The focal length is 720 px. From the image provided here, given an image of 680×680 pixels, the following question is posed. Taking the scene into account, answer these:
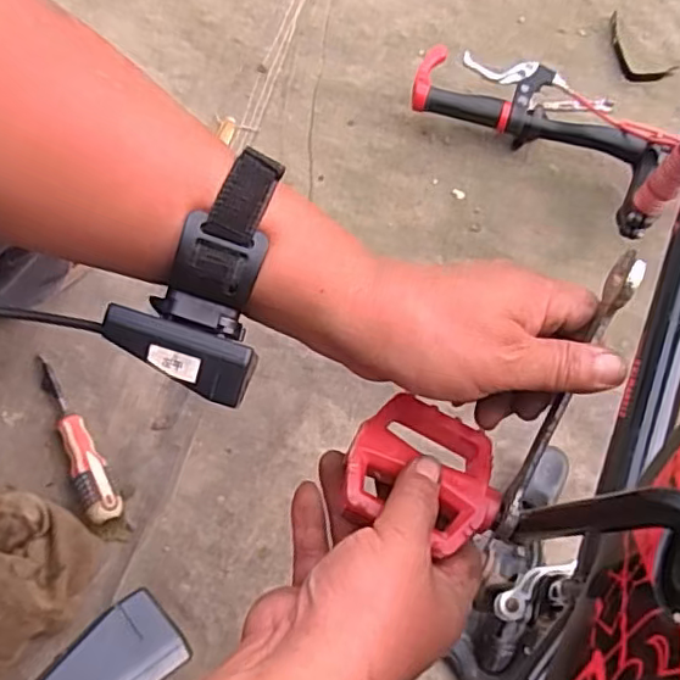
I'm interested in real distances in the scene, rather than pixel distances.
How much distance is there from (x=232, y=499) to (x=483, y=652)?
0.903 ft

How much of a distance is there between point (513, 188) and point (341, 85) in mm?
246

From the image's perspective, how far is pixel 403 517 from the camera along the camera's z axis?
1.027 feet

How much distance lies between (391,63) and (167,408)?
49.9 cm

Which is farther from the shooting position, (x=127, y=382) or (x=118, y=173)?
(x=127, y=382)

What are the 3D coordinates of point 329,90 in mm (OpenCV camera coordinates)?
(-13, -304, 879)

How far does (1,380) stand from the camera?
74.1cm

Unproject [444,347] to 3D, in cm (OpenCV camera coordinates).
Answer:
(4.6, 0.3, 31.6)

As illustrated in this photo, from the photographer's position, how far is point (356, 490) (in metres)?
0.346

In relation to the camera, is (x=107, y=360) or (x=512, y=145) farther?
(x=512, y=145)

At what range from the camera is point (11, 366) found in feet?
2.452

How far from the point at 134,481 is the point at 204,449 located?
0.245 ft

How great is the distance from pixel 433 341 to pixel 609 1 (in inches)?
31.66

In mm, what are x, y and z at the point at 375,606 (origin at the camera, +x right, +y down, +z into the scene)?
(14, 103, 278)

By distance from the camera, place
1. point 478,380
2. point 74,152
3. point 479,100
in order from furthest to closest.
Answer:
point 479,100
point 478,380
point 74,152

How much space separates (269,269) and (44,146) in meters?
0.100

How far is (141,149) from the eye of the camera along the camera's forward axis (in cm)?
28.7

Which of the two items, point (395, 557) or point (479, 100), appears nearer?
point (395, 557)

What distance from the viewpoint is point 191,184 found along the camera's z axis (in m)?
0.296

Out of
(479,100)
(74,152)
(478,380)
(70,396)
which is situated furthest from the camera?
(479,100)

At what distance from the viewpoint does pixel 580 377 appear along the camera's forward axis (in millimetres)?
328

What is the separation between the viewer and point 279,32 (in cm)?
91.1

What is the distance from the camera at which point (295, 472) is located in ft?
2.376
